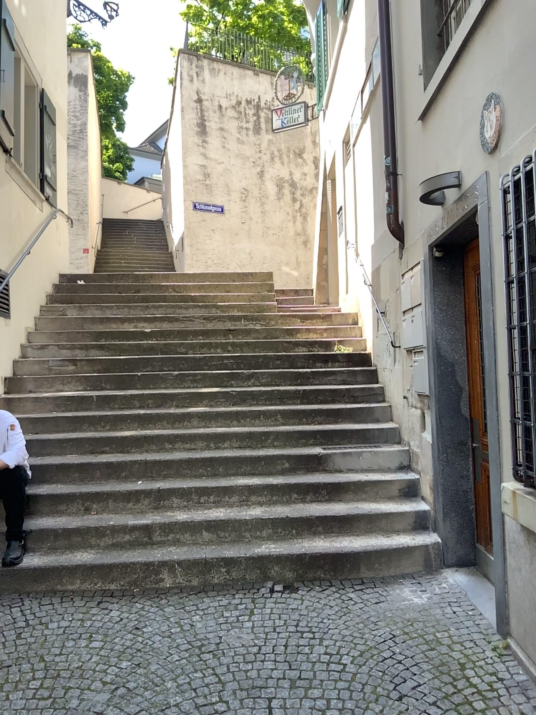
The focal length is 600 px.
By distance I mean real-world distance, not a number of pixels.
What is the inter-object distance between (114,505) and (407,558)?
2.09 meters

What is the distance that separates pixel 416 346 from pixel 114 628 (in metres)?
2.82

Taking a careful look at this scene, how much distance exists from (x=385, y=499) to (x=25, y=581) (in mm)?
2462

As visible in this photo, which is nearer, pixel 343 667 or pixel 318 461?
pixel 343 667

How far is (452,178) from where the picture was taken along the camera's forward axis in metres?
3.41

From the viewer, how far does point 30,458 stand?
4.72m

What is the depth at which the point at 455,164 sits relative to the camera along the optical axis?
3.37 meters

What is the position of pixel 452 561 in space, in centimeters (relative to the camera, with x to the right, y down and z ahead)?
(122, 137, 396)

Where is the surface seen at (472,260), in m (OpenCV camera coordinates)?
(1.21, -0.57, 3.55)

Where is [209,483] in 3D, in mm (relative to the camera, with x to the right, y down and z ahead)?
(-457, 977, 4559)

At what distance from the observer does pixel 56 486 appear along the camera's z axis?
4457 mm

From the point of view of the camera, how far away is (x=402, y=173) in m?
4.74

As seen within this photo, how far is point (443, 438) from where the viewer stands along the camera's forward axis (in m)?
4.00

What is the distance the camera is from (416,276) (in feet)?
14.5

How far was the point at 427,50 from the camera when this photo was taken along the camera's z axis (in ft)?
13.1

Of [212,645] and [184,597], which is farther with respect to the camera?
[184,597]

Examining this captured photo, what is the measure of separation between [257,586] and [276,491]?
0.91 m

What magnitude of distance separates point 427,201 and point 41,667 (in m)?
3.48

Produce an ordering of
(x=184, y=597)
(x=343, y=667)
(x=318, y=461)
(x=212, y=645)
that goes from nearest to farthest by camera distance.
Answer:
(x=343, y=667)
(x=212, y=645)
(x=184, y=597)
(x=318, y=461)

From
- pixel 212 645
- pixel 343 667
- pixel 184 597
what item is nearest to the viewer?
pixel 343 667

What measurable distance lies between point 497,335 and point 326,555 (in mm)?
1872

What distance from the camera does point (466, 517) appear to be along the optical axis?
396cm
